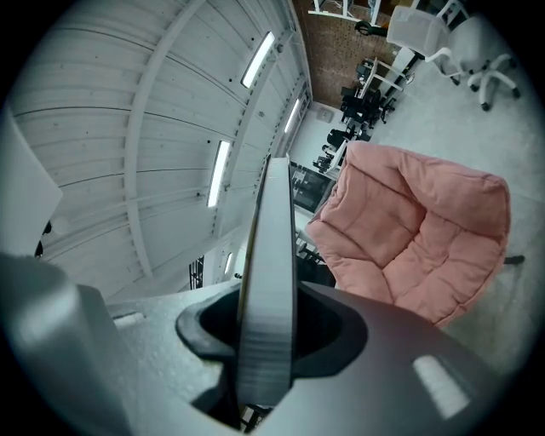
Is point (x=165, y=261) less than 100 centimetres away from where the picture was taken?
A: Yes
B: No
=> B
Depth check: is point (x=188, y=232) in front of point (x=350, y=247) from the camera's point of view?
A: No
B: Yes
=> A
How far are point (x=165, y=261) and point (x=350, y=247) from each other?
A: 324 centimetres
B: 191 centimetres
=> A
In three-dimensional space, how far apart are point (x=258, y=151) and point (x=335, y=281)?
A: 825 centimetres
B: 396 centimetres
C: 3587 centimetres
D: 1721 centimetres
=> B
I need to know: is point (x=254, y=117) over 490 centimetres from the camera?
A: Yes
B: No
=> B
